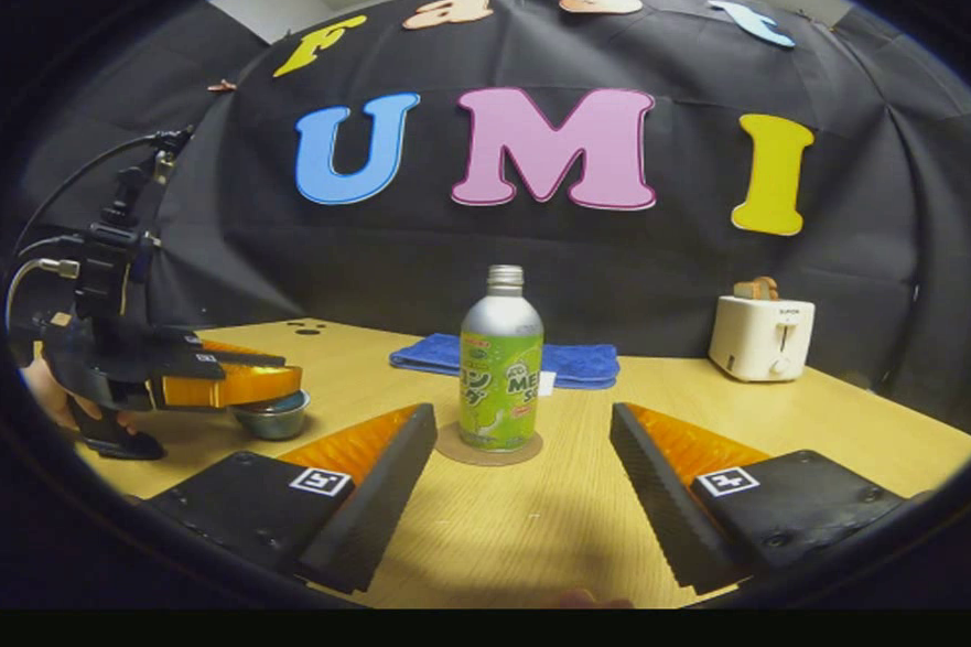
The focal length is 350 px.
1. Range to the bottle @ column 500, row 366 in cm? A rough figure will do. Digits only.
25
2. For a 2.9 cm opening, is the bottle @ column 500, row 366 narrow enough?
no
